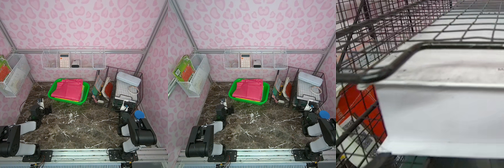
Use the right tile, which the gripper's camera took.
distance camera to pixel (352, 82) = 10.9 cm
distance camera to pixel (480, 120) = 10.5 cm
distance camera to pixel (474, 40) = 13.2 cm
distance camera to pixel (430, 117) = 11.5 cm
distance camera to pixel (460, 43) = 12.5 cm
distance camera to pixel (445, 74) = 10.6 cm
